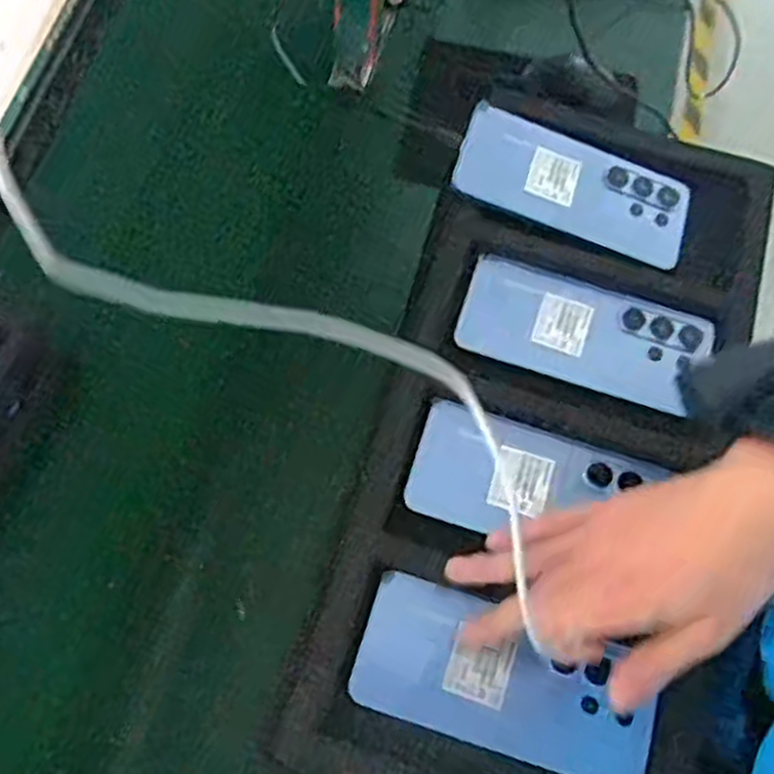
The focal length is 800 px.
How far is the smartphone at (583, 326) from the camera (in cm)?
55.0
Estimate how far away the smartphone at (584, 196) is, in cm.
58.2
